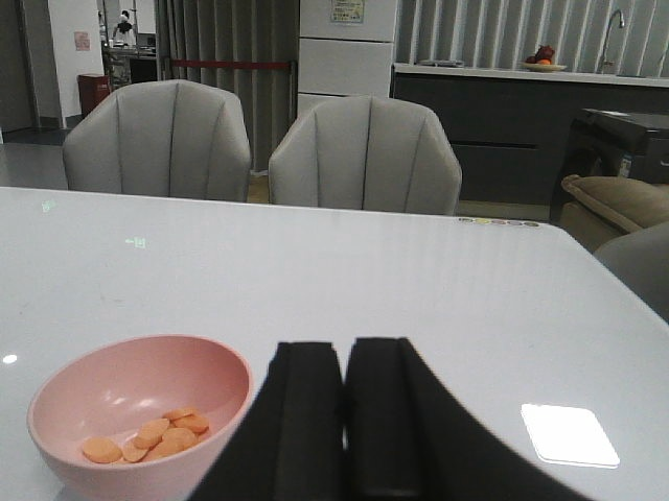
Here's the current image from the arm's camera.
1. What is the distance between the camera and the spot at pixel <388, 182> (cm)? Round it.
about 133 cm
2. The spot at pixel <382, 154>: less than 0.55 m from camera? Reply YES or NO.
NO
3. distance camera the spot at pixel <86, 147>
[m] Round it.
about 1.31 m
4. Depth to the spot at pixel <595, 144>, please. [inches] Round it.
about 74 in
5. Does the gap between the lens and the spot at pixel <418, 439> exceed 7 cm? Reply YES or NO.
YES
